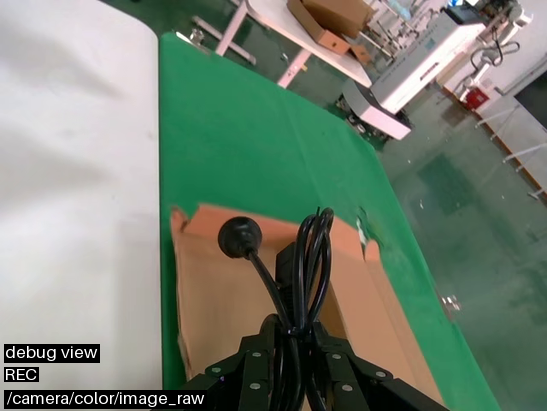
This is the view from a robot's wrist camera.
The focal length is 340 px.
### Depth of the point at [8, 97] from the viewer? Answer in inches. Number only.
14.4

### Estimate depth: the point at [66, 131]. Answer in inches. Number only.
15.2

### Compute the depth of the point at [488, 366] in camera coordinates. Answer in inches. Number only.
88.3

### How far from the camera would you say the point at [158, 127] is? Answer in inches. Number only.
19.1

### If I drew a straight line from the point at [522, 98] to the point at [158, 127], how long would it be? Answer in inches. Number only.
281.7

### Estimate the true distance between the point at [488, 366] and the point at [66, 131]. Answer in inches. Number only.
108.9

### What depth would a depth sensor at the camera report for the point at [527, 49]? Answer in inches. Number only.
219.7

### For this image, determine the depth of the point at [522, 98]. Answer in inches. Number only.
227.2

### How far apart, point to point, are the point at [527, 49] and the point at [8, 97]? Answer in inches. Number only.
290.1

